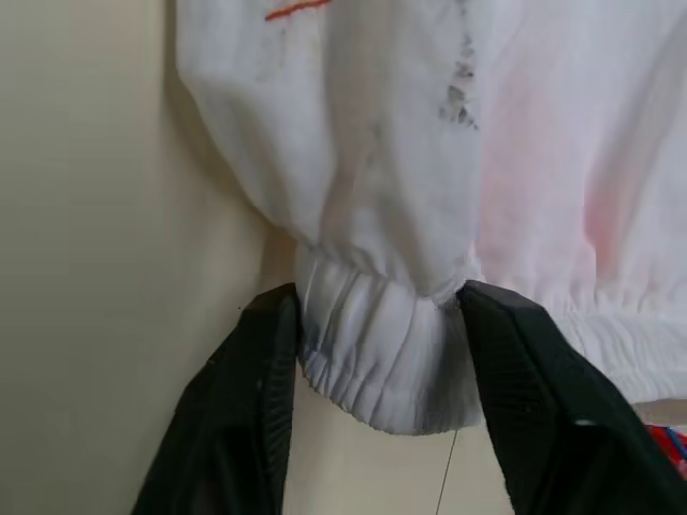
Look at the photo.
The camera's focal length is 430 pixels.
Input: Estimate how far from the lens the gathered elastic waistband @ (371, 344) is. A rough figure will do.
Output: The gathered elastic waistband @ (371, 344) sits about 8 cm away.
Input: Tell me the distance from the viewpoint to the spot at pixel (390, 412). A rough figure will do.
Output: Roughly 8 cm.
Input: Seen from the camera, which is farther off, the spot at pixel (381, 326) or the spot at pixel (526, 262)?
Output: That would be the spot at pixel (526, 262).
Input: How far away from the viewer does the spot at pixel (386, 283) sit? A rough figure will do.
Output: Looks like 8 cm.
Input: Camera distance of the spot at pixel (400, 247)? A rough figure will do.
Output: I'd say 8 cm.
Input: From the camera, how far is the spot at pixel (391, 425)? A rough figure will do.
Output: Roughly 8 cm from the viewpoint.
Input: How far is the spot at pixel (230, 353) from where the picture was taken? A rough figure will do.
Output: Roughly 7 cm from the viewpoint.
